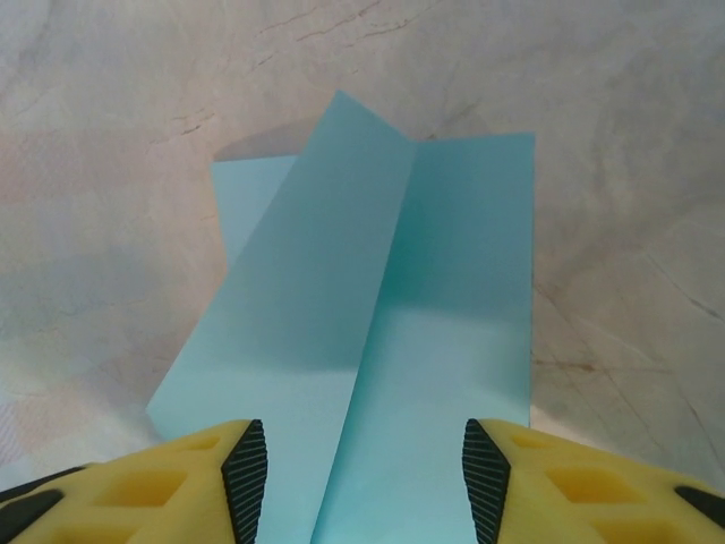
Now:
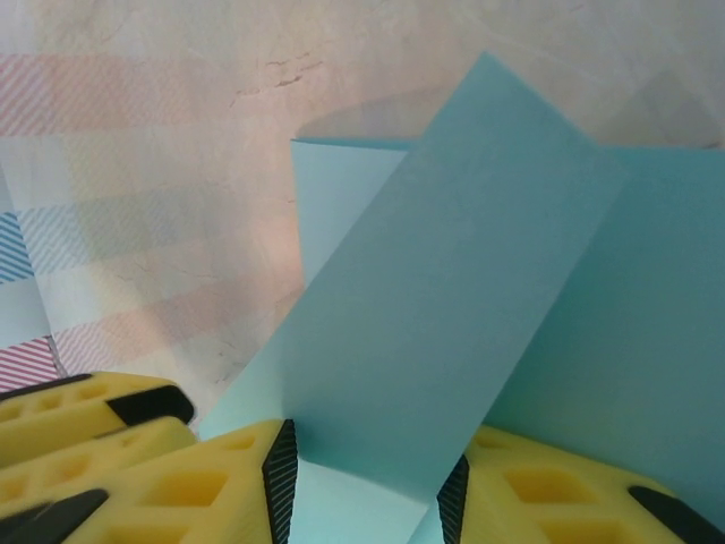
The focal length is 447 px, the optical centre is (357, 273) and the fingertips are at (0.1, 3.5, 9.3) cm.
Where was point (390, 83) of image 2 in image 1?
[262, 123]
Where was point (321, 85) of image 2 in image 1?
[215, 130]
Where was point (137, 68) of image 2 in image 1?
[56, 134]
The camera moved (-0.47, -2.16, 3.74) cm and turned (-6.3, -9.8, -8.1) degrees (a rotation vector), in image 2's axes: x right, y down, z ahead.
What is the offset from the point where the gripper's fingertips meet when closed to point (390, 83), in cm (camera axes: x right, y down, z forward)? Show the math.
Match in image 1: (262, 123)
Lens distortion: small
Without the rotation = (262, 123) rotated by (6.3, 9.8, 8.1) degrees = (363, 62)
Shift in x = 363 - 390 = -27 px
Pixels from centre = 363 - 357 = 6 px
Depth = (focal length × move right - pixels from centre × move ahead) / shift = (447 × (-0.47) - 6 × 3.74) / (-27) = (-210.09 - 22.44) / (-27) = -232.53 / (-27) = 8.6 cm
Right of the camera = (x - centre x) × depth / focal length = (390 - 357) × 8.6 / 447 = 0.6 cm
Down from the camera = (y - centre y) × depth / focal length = (83 - 273) × 8.6 / 447 = -3.7 cm
Offset = (right, down, depth) - fingertips = (0.6, -3.7, 8.6) - (0.1, 3.5, 9.3) = (0.5, -7.2, -0.7) cm
Would closing now pinch that exact spot? no
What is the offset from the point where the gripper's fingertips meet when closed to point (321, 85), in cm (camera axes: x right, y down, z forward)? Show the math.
Match in image 1: (215, 130)
Lens distortion: small
Without the rotation = (215, 130) rotated by (6.3, 9.8, 8.1) degrees = (316, 66)
Shift in y = 66 - 85 = -19 px
Pixels from centre = 66 - 273 = -207 px
Depth = (focal length × move down - pixels from centre × move ahead) / shift = (447 × (-2.16) - (-207) × 3.74) / (-19) = (-965.52 - (-774.18)) / (-19) = -191.34 / (-19) = 10.1 cm
Right of the camera = (x - centre x) × depth / focal length = (321 - 357) × 10.1 / 447 = -0.8 cm
Down from the camera = (y - centre y) × depth / focal length = (85 - 273) × 10.1 / 447 = -4.2 cm
Offset = (right, down, depth) - fingertips = (-0.8, -4.2, 10.1) - (0.1, 3.5, 9.3) = (-0.9, -7.7, 0.8) cm
Would closing now pinch that exact spot? no
